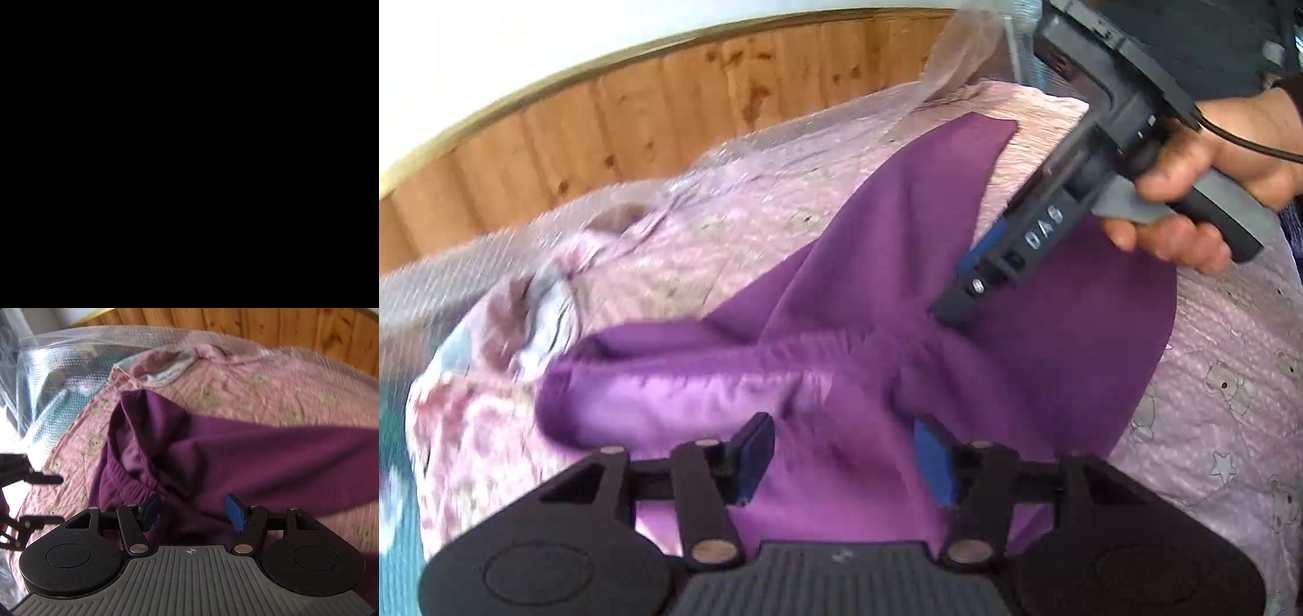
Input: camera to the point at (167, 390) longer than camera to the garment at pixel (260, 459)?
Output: Yep.
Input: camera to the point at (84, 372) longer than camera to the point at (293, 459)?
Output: Yep.
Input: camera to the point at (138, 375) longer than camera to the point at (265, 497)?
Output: Yep.
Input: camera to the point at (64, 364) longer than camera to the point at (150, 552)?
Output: Yep.
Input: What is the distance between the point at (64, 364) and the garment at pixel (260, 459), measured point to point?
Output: The straight-line distance between the point at (64, 364) and the garment at pixel (260, 459) is 25 inches.
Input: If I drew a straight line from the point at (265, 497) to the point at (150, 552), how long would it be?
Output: The vector from the point at (265, 497) to the point at (150, 552) has a length of 7 inches.
